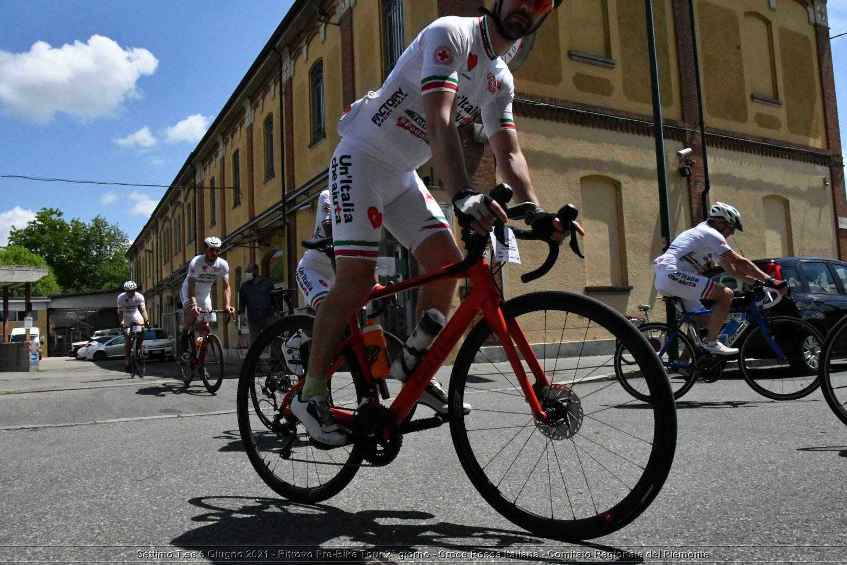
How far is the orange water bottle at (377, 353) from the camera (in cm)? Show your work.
Opposite edges: (371, 319), (381, 378)
True size ~ 25.6 cm
Size in the image = sqrt((381 - 371)**2 + (378 - 319)**2) = 60 px
Focal length ~ 640 px
Depth = focal length * true size / size in the image = 640 * 25.6 / 60 = 273.1 cm
